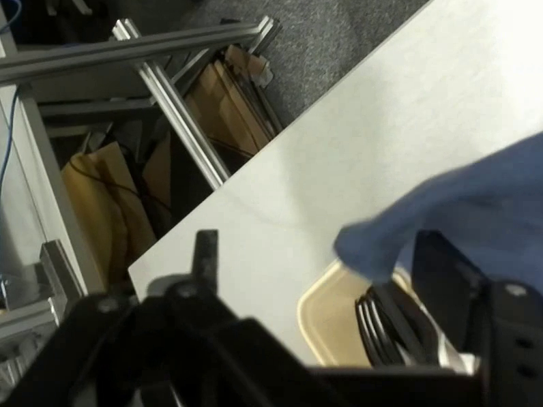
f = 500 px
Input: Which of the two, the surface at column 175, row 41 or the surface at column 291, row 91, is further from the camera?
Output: the surface at column 291, row 91
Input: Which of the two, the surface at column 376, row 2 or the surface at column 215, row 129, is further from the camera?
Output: the surface at column 215, row 129
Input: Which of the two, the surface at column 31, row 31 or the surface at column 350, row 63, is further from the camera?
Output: the surface at column 31, row 31
